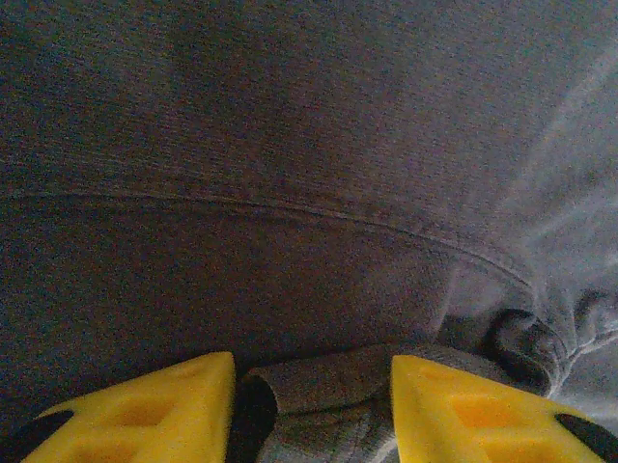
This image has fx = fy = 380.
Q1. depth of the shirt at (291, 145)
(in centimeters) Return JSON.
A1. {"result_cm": 8.1}

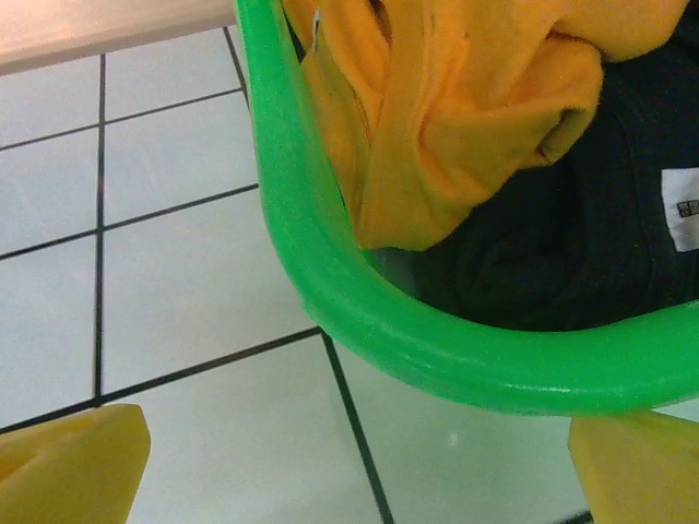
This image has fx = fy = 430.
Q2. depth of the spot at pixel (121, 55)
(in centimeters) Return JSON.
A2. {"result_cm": 34.3}

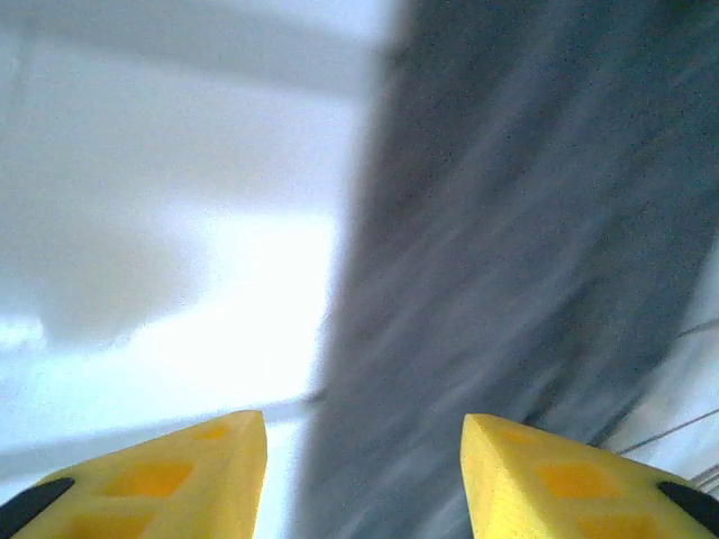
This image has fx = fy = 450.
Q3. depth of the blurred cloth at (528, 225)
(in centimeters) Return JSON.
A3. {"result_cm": 15.9}

